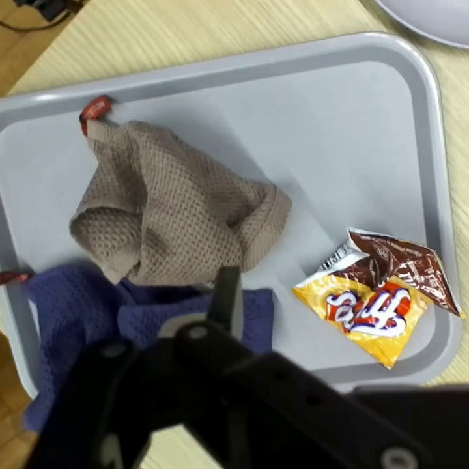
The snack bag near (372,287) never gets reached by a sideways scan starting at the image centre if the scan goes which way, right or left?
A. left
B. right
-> A.
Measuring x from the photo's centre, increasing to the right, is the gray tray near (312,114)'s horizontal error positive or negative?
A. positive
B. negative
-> A.
